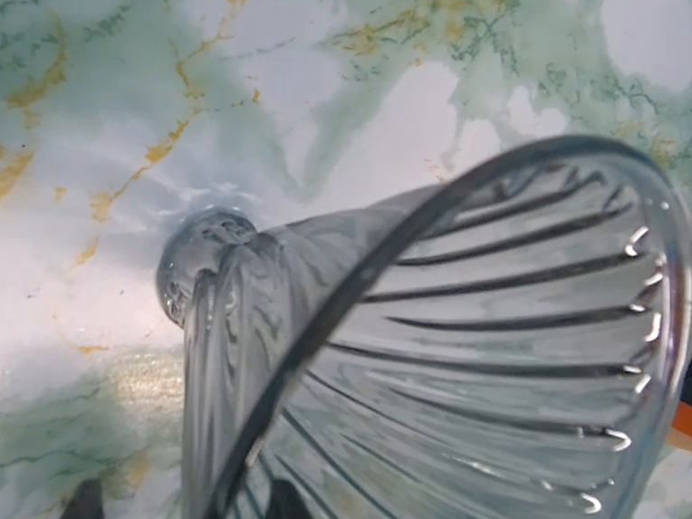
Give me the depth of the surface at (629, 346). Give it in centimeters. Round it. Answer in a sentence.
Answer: The surface at (629, 346) is at a depth of 14 centimeters.
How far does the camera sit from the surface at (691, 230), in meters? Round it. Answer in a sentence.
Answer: From the viewpoint of this photo, the surface at (691, 230) is 0.35 meters away.
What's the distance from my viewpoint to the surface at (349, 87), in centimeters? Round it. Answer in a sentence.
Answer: Seen from the camera, the surface at (349, 87) lies at a depth of 17 centimeters.
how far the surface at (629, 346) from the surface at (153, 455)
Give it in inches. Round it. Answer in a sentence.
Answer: The Euclidean distance from the surface at (629, 346) to the surface at (153, 455) measures 5 inches.
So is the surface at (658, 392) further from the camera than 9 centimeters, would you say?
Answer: yes
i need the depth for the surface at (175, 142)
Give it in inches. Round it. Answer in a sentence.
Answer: The camera sees the surface at (175, 142) at a depth of 6 inches.
